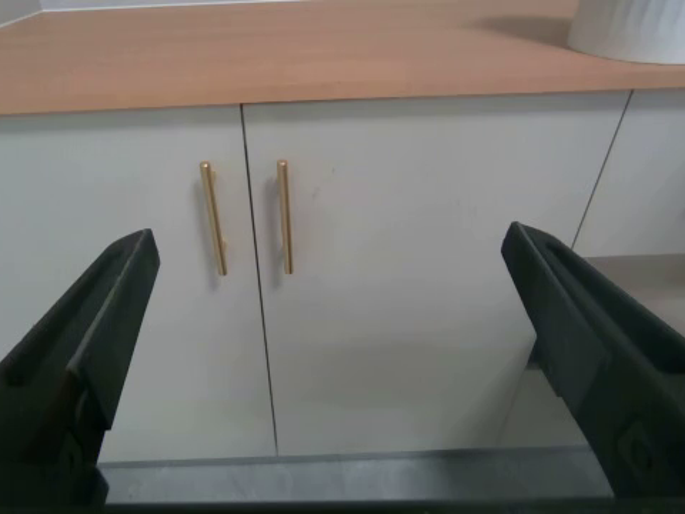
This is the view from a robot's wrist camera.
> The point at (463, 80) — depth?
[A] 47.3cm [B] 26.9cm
A
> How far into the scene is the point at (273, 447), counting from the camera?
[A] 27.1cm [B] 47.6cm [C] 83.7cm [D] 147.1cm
C
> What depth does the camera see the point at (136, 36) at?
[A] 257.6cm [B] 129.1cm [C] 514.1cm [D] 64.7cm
D
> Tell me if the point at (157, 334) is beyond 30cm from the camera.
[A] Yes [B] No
A
